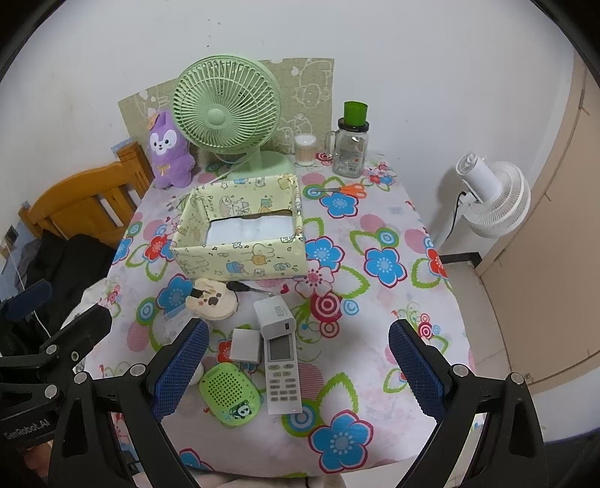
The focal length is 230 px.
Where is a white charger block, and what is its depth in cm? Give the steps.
Location: (276, 319)
Edge pixels: (258, 321), (291, 312)
Size in pixels = sqrt((291 - 258)^2 + (321 - 312)^2) = 34 px
Physical size: about 4.4 cm
Distance from the camera = focal length * physical size / size in pixels = 230 * 4.4 / 34 = 29.8 cm
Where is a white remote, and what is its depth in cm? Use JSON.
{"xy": [284, 399], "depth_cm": 25.0}
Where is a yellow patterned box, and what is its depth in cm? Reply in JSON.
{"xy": [248, 199], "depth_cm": 41.1}
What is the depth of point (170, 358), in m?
0.075
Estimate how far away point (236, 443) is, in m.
0.226
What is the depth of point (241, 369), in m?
0.289
